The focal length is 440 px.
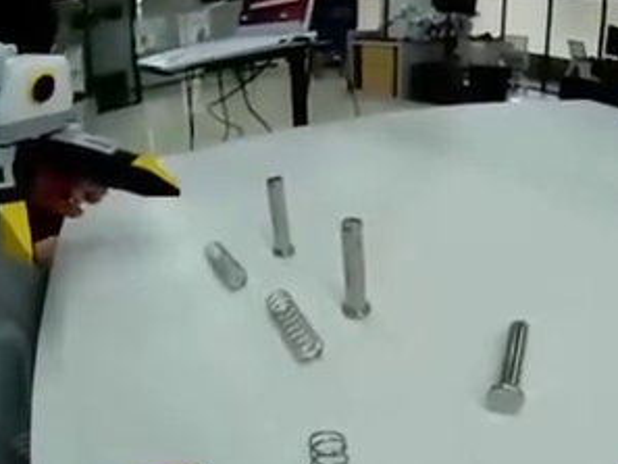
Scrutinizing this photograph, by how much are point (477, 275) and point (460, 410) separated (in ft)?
0.40

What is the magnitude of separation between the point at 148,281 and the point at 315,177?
0.768ft

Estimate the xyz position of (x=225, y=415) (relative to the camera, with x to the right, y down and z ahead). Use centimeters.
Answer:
(-4.2, 8.5, 19.4)

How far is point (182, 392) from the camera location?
0.21 meters

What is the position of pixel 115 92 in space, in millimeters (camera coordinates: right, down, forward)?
(-2654, -1901, 5348)

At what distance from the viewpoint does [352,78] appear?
16.045 ft

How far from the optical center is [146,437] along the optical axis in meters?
0.18

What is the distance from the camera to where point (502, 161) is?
0.51 metres

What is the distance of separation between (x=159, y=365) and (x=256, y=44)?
56.9cm

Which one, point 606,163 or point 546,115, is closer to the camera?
point 606,163

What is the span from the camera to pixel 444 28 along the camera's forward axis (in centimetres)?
437.2

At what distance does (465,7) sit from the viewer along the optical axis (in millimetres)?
4365

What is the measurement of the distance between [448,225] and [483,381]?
182mm

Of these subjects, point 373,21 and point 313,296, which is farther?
point 373,21

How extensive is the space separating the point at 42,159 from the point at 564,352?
406 mm

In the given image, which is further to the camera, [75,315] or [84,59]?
[84,59]

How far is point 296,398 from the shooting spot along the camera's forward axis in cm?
20.0

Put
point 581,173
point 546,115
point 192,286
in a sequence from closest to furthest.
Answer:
1. point 192,286
2. point 581,173
3. point 546,115

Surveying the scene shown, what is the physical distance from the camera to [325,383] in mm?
207

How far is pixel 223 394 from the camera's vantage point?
0.21 metres

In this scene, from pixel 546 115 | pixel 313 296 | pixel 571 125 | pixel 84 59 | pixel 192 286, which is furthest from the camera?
pixel 84 59

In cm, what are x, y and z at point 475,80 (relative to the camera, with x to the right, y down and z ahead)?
(169.7, -167.5, 429.1)

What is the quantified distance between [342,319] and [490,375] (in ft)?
0.30
